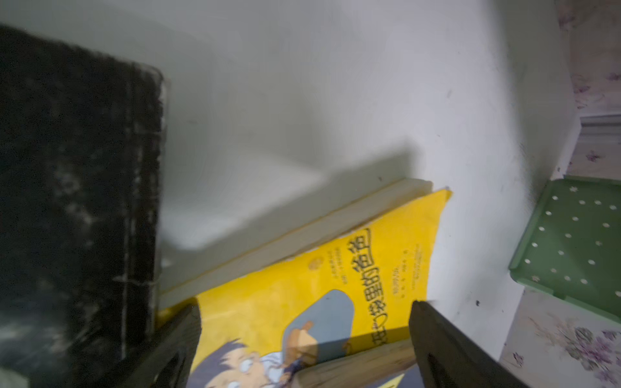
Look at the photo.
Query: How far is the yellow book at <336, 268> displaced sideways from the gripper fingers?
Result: right 0.018 m
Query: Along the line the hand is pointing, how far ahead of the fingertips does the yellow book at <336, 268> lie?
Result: 0.036 m
